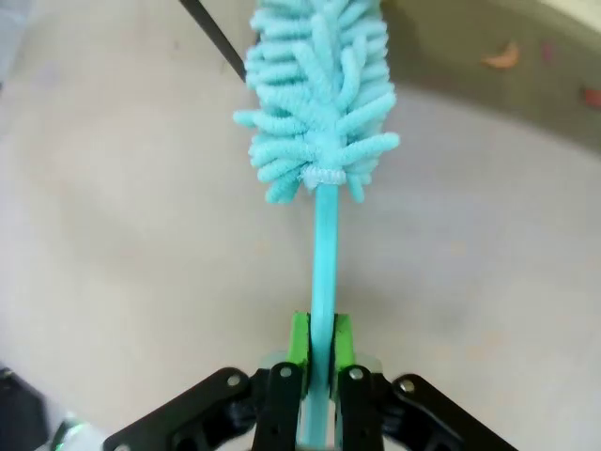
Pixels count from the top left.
Compute the depth of the spot at pixel (x=240, y=227) in camera coordinates. Report lengths in metres. Just the number.
0.273
distance camera the spot at pixel (x=150, y=42)
Report lengths in metres. Just the number.
0.296
i need the depth for the spot at pixel (x=466, y=124)
Report lengths in metres. Just the number.
0.222
Depth reading at the spot at pixel (x=395, y=37) in metres? Just the number.
0.232
How far is the spot at pixel (x=53, y=395) from where the picture was taken in metres? Just the number.
0.369
How much deeper does the spot at pixel (x=130, y=159) sit in the image than the spot at pixel (x=537, y=14) in metres? Just the number.
0.110
